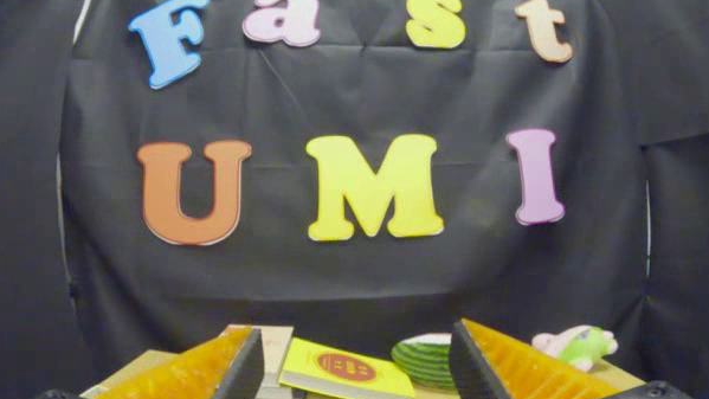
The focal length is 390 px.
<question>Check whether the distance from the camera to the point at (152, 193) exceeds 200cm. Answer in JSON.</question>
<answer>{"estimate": false}</answer>
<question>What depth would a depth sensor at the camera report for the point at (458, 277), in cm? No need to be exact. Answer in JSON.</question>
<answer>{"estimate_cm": 102}</answer>
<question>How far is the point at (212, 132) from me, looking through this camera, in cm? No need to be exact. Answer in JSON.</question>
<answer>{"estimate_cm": 106}</answer>
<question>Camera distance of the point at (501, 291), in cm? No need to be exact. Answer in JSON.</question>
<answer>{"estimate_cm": 104}</answer>
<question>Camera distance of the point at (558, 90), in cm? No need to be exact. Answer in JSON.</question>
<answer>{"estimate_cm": 109}</answer>
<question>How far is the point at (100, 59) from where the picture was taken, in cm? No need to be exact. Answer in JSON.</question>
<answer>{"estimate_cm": 103}</answer>
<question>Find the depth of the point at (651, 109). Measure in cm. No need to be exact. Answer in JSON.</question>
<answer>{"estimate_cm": 101}</answer>
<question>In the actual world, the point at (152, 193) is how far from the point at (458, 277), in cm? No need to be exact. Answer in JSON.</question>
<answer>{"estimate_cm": 91}</answer>
